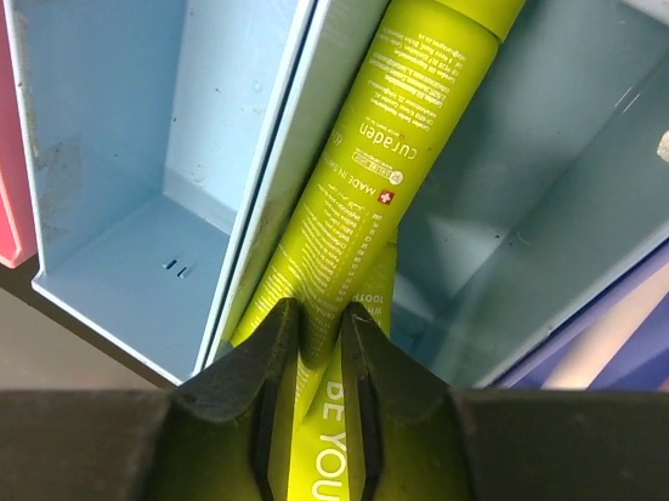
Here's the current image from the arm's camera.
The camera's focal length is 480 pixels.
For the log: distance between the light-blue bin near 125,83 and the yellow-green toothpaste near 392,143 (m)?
0.103 meters
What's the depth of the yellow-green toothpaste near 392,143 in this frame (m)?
0.117 meters
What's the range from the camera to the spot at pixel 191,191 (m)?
0.223 meters
